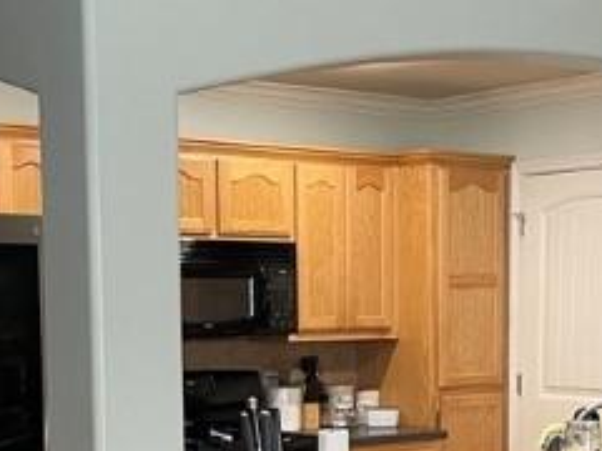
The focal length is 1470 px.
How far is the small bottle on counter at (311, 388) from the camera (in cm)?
637.1
